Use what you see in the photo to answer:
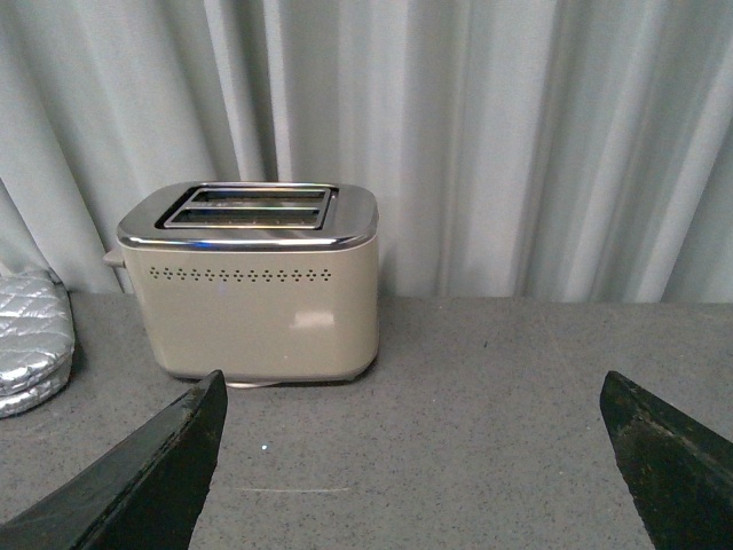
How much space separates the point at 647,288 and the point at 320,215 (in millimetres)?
493

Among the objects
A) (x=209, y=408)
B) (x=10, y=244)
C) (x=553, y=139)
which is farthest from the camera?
(x=10, y=244)

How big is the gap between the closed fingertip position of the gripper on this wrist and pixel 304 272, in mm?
319

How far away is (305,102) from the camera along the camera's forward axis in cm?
55.6

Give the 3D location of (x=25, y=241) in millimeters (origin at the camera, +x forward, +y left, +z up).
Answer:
(630, 476, 55)

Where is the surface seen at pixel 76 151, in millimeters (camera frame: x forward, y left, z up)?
(594, 382, 170)

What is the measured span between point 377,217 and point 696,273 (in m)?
0.500

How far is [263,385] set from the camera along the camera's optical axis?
0.497 metres

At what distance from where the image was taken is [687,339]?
563 mm

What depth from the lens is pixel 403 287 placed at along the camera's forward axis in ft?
2.191

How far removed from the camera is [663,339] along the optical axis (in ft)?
1.848

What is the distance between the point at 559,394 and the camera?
1.584 ft

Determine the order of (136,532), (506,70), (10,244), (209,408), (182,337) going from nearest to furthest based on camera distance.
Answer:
(136,532)
(209,408)
(182,337)
(506,70)
(10,244)

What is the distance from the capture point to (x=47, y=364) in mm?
470

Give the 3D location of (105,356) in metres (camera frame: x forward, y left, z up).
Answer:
(0.543, 0.313, -0.092)

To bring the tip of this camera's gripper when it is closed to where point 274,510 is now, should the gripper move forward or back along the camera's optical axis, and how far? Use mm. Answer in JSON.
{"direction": "forward", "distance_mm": 272}

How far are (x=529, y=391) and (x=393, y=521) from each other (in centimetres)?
21.1

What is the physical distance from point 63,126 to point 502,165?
0.559 meters

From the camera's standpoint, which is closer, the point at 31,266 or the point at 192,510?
the point at 192,510

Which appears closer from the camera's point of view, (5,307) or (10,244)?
(5,307)

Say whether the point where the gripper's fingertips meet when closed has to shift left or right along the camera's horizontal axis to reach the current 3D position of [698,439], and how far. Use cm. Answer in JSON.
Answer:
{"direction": "right", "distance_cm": 4.8}

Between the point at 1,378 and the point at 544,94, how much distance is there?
643mm

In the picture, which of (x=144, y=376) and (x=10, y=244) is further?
(x=10, y=244)

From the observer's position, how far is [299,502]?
379 millimetres

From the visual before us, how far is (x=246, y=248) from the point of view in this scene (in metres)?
0.399

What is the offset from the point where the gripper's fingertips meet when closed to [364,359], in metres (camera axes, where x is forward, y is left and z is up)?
(0.387, 0.010, -0.061)

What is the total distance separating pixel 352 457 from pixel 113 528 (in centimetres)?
37.7
